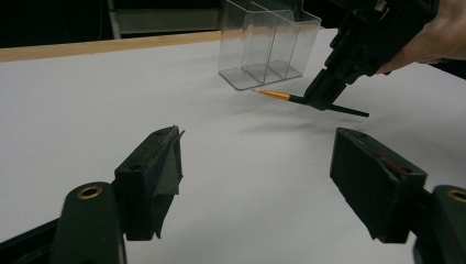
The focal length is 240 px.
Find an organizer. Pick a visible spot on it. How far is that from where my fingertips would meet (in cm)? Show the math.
Where the fingertips would meet: pixel (253, 148), depth ≈ 11.4 cm
Organizer: pixel (269, 30), depth ≈ 28.7 cm
Forward = object depth - fingertip depth = 28.7 - 11.4 = 17.3 cm
Right of the fingertips ≈ 3.5 cm
Down from the fingertips ≈ -13.0 cm
Distance = sqrt(forward^2 + right^2 + down^2) = sqrt(17.3^2 + 3.5^2 + (-13.0)^2) = 21.9 cm
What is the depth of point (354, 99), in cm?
35.3
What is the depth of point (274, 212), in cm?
19.5
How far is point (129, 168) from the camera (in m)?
0.066
